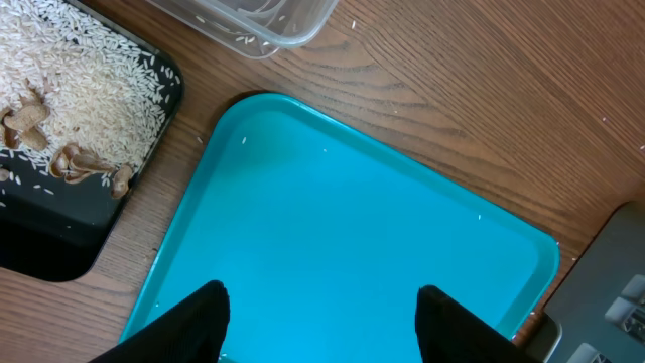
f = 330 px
the spot at pixel (97, 246) depth from viewpoint = 0.267 m
the spot at pixel (184, 36) depth from viewpoint = 0.243 m
the spot at pixel (627, 48) depth from viewpoint = 0.329 m
the spot at pixel (562, 314) depth from viewpoint = 0.396 m
the spot at pixel (462, 161) depth from viewpoint = 0.327 m
the spot at pixel (244, 279) depth from viewpoint = 0.310 m
distance between the spot at pixel (370, 293) and the spot at pixel (462, 161) = 0.166 m
